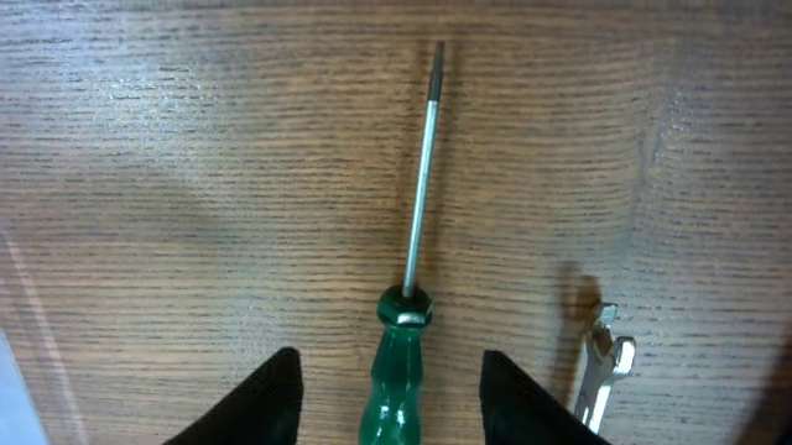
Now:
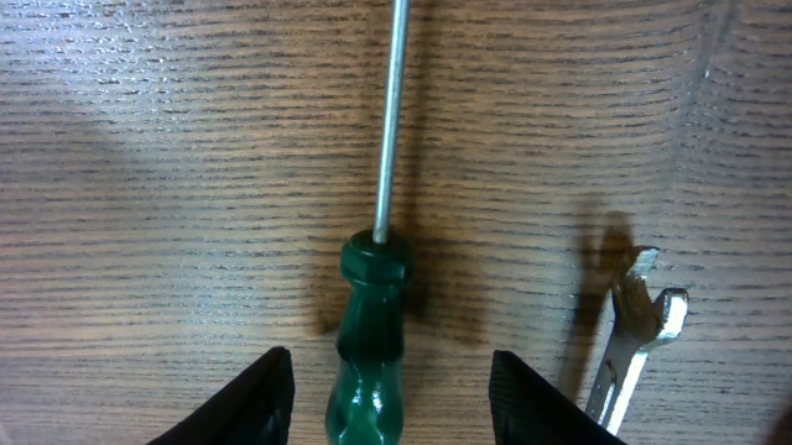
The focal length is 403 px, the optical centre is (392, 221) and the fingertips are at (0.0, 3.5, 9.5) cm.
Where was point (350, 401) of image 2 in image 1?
[379, 418]
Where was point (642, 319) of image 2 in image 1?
[605, 359]
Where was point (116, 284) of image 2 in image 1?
[198, 320]
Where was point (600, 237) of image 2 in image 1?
[575, 295]
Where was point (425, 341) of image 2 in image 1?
[439, 372]
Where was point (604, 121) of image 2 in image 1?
[574, 211]
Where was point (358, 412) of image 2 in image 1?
[385, 426]
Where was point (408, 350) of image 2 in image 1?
[426, 378]
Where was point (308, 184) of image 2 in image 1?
[354, 250]
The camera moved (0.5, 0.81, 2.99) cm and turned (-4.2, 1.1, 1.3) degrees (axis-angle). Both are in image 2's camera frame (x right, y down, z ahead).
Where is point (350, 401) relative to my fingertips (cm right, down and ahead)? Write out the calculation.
In image 1: (379, 418)
Lens distortion: small
With the camera's turn undone = (379, 418) rotated by (4.2, -1.1, -1.3) degrees = (376, 383)
Disparity in x = 376 - 350 = 26 px
Pixels from centre = 376 - 392 = -16 px
Depth = (focal length * move right - pixels from centre * move ahead) / disparity = (403 * 0.5 - (-16) * 2.99) / 26 = (201.5 - (-47.84)) / 26 = 249.34 / 26 = 9.6 cm
Right of the camera = (x - centre x) * depth / focal length = (350 - 392) * 9.6 / 403 = -1.0 cm
Down from the camera = (y - centre y) * depth / focal length = (401 - 221) * 9.6 / 403 = 4.3 cm
From the fingertips = (right, down, depth) - fingertips = (-1.0, 4.3, 9.6) - (0.0, 3.5, 9.5) = (-1.0, 0.8, 0.1) cm
Between the fingers? yes
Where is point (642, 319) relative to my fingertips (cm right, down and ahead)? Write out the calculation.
In image 1: (605, 359)
Lens distortion: small
With the camera's turn undone = (605, 359) rotated by (4.2, -1.1, -1.3) degrees = (593, 321)
Disparity in x = 593 - 642 = -49 px
Pixels from centre = 593 - 392 = 201 px
Depth = (focal length * move right - pixels from centre * move ahead) / disparity = (403 * 0.5 - 201 * 2.99) / (-49) = (201.5 - 600.99) / (-49) = -399.49 / (-49) = 8.2 cm
Right of the camera = (x - centre x) * depth / focal length = (642 - 392) * 8.2 / 403 = 5.1 cm
Down from the camera = (y - centre y) * depth / focal length = (319 - 221) * 8.2 / 403 = 2.0 cm
From the fingertips = (right, down, depth) - fingertips = (5.1, 2.0, 8.2) - (0.0, 3.5, 9.5) = (5.1, -1.5, -1.3) cm
Between the fingers? no
